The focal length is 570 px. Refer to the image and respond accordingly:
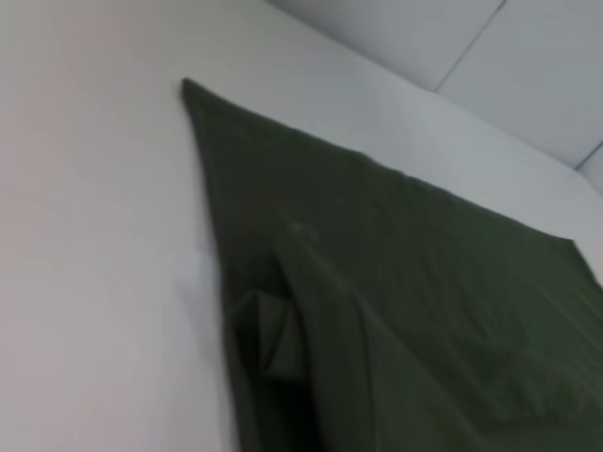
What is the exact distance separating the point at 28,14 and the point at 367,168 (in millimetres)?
313

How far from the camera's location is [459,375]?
1.238ft

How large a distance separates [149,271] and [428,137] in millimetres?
538

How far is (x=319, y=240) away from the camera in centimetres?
40.8

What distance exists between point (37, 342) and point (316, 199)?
0.26 m

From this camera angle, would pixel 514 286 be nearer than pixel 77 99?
No

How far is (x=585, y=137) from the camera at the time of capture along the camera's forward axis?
1086 mm

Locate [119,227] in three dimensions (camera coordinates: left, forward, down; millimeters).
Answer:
(94, 308, -1)

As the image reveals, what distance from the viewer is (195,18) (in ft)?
1.98

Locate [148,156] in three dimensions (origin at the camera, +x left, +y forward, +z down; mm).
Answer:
(95, 373, -48)

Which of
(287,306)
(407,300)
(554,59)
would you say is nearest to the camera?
(287,306)

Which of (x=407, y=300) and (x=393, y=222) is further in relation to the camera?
(x=393, y=222)

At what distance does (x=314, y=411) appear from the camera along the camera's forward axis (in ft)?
0.94

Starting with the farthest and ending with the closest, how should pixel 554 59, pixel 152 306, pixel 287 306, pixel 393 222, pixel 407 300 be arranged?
pixel 554 59 > pixel 393 222 > pixel 407 300 > pixel 287 306 > pixel 152 306

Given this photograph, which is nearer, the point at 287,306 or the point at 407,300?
the point at 287,306

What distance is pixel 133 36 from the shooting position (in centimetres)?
49.4

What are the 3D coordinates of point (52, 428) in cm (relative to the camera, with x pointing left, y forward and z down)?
(8.8, 21.0, 7.2)

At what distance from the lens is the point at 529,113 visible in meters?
1.02

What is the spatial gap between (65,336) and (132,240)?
0.08 meters

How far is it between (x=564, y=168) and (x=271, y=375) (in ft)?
3.20

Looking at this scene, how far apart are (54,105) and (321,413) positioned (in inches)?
9.64

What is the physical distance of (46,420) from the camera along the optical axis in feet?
0.69

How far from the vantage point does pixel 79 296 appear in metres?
0.26
